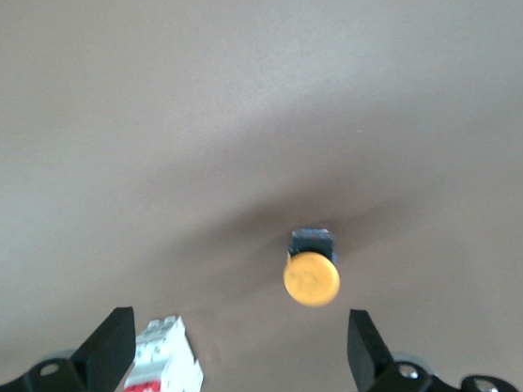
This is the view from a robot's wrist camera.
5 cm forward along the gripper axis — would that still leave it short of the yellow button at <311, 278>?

yes

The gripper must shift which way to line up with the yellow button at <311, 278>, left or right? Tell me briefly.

Right for the yellow button at <311, 278>.

